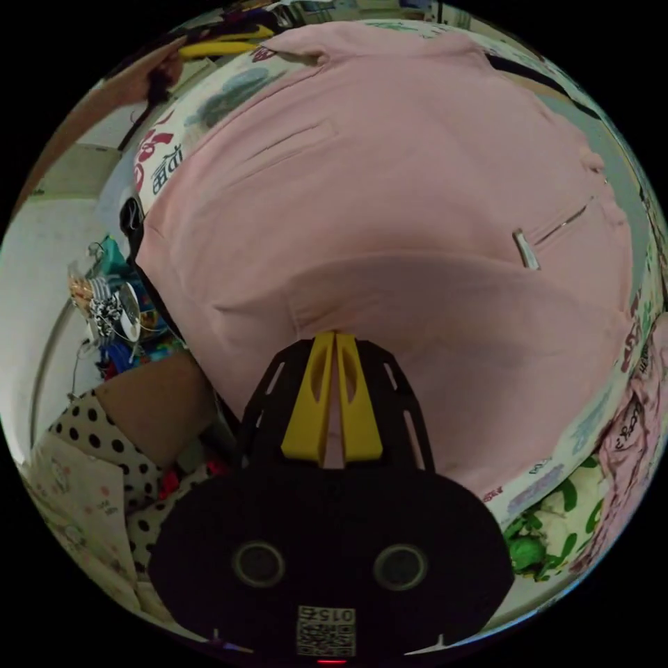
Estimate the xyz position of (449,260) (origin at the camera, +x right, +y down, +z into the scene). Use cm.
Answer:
(13.4, -9.1, 19.1)

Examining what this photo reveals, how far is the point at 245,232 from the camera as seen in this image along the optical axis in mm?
225

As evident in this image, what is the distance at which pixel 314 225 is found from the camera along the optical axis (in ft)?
0.684

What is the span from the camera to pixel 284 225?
214mm

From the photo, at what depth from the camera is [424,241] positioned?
7.54 inches

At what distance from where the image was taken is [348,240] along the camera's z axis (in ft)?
0.676

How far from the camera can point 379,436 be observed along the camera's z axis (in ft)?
0.207

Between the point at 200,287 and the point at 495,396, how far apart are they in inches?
18.91

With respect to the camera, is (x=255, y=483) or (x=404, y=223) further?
(x=404, y=223)

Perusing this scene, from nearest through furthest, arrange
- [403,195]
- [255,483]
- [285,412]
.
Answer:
[255,483], [285,412], [403,195]

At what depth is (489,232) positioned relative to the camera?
0.567 feet

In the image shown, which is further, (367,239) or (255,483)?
(367,239)

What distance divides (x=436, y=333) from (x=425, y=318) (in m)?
0.024

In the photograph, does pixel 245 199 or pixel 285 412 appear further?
pixel 245 199

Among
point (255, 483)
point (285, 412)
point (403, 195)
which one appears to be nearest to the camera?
point (255, 483)

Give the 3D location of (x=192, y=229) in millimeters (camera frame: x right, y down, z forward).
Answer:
(-229, -179, 238)

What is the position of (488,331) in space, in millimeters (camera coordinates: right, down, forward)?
(198, -11, 203)

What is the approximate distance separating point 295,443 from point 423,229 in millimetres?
235

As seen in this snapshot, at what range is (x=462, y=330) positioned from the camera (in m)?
0.210

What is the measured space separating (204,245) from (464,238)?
0.357m

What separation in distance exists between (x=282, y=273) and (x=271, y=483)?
0.730 ft

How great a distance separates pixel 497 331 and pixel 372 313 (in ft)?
0.561

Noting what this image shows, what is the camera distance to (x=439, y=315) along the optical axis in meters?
0.210
